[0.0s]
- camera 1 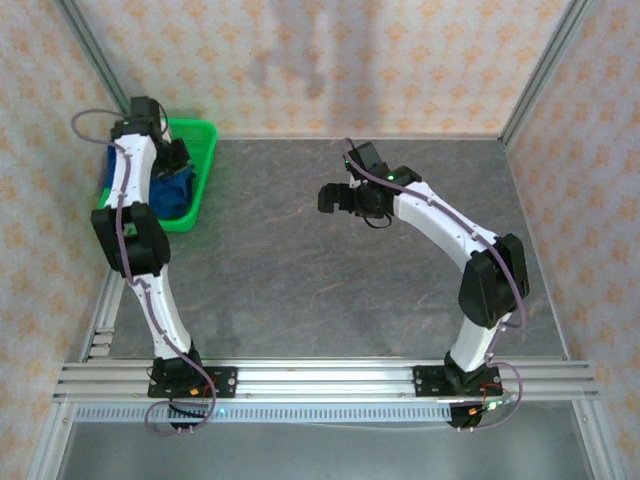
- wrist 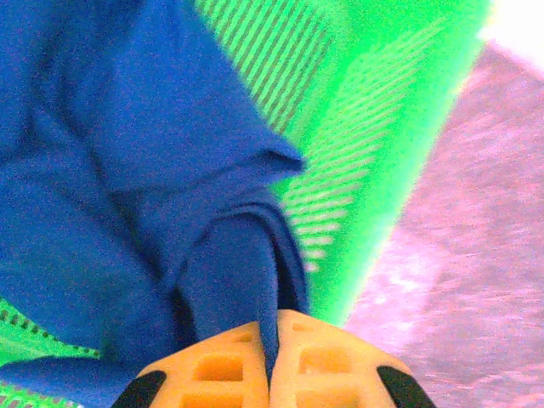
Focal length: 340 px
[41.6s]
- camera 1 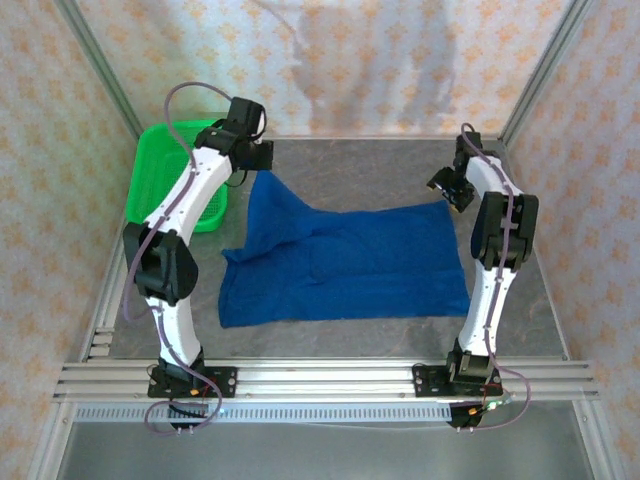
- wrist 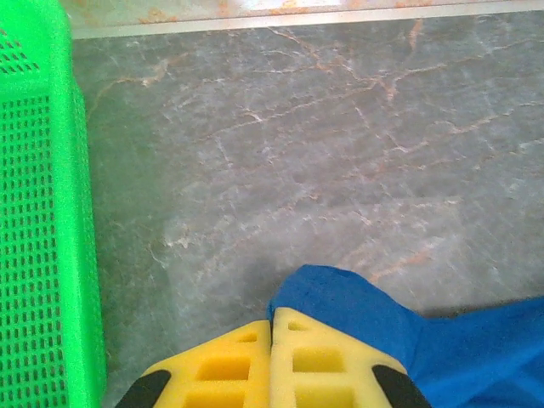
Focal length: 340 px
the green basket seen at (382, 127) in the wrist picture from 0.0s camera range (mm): 165
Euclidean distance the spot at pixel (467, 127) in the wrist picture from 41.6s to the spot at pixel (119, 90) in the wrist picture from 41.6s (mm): 347
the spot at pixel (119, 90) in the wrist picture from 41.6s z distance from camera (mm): 328
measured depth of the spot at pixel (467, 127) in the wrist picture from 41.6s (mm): 329
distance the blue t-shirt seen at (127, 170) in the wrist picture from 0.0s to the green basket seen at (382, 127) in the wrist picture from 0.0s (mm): 139
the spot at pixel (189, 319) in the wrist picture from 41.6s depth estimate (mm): 287
